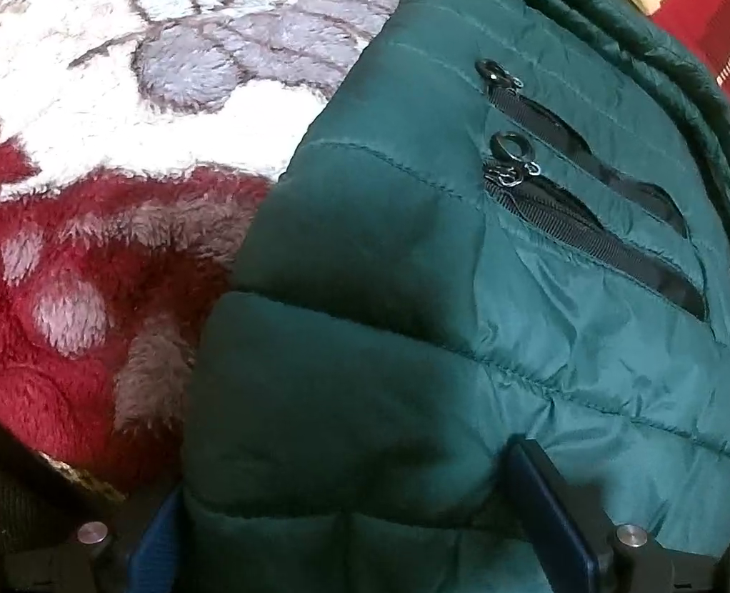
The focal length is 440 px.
Looking at the spot at (x=377, y=401) and the spot at (x=158, y=158), the one further back is the spot at (x=158, y=158).
Looking at the spot at (x=126, y=246) and the spot at (x=638, y=123), the one further back is the spot at (x=638, y=123).
Looking at the spot at (x=259, y=509) and the spot at (x=373, y=210), the one further back is the spot at (x=373, y=210).
Judging by eye, the spot at (x=481, y=489) is 0.092 m from the camera.
The spot at (x=259, y=509) and the spot at (x=126, y=246) are 0.075 m apart.
